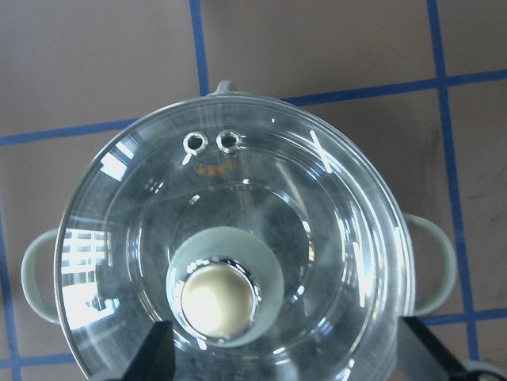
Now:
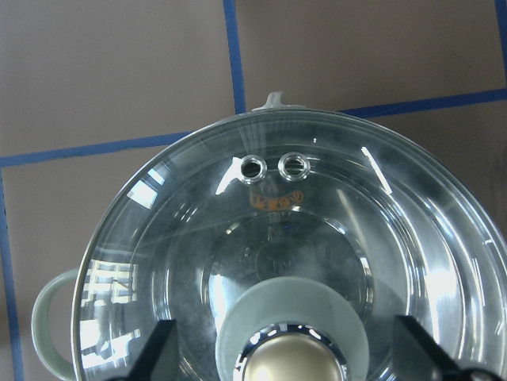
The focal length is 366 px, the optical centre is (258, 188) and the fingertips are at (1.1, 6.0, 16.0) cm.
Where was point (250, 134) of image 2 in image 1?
[197, 115]
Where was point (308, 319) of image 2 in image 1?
[235, 256]
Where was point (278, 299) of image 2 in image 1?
[213, 241]
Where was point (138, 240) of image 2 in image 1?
[108, 209]
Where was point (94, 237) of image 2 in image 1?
[68, 206]
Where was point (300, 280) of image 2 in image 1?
[232, 229]
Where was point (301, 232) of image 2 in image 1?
[253, 201]
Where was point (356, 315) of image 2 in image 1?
[275, 257]
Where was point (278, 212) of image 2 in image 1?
[233, 184]
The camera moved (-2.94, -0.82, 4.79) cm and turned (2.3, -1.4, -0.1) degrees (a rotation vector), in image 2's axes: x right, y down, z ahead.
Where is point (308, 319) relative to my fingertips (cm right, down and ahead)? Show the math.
Match in image 1: (235, 256)
Lens distortion: small
With the camera's turn undone = (235, 256) rotated by (-2.3, 1.4, 0.1) degrees = (244, 271)
Shift in x = 244 − 308 = -64 px
Pixels from centre = 244 − 258 = -14 px
Depth = (focal length × move right − pixels from centre × move ahead) ÷ shift = (366 × (-2.94) − (-14) × 4.79) ÷ (-64) = (-1076.04 − (-67.06)) ÷ (-64) = -1008.98 ÷ (-64) = 15.8 cm
Right of the camera = (x − centre x) × depth ÷ focal length = (308 − 258) × 15.8 ÷ 366 = 2.2 cm
Down from the camera = (y − centre y) × depth ÷ focal length = (319 − 188) × 15.8 ÷ 366 = 5.7 cm
Offset = (right, down, depth) − fingertips = (2.2, 5.7, 15.8) − (1.1, 6.0, 16.0) = (1.1, -0.3, -0.2) cm
Between the fingers? yes
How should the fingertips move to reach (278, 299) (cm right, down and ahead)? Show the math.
Match in image 1: (213, 241)
Lens distortion: small
With the camera's turn undone = (213, 241) rotated by (-2.3, 1.4, 0.1) degrees = (222, 256)
Shift in x = 222 − 278 = -56 px
Pixels from centre = 222 − 258 = -36 px
Depth = (focal length × move right − pixels from centre × move ahead) ÷ shift = (366 × (-2.94) − (-36) × 4.79) ÷ (-56) = (-1076.04 − (-172.44)) ÷ (-56) = -903.6 ÷ (-56) = 16.1 cm
Right of the camera = (x − centre x) × depth ÷ focal length = (278 − 258) × 16.1 ÷ 366 = 0.9 cm
Down from the camera = (y − centre y) × depth ÷ focal length = (299 − 188) × 16.1 ÷ 366 = 4.9 cm
Offset = (right, down, depth) − fingertips = (0.9, 4.9, 16.1) − (1.1, 6.0, 16.0) = (-0.2, -1.1, 0.1) cm
Between the fingers? maybe
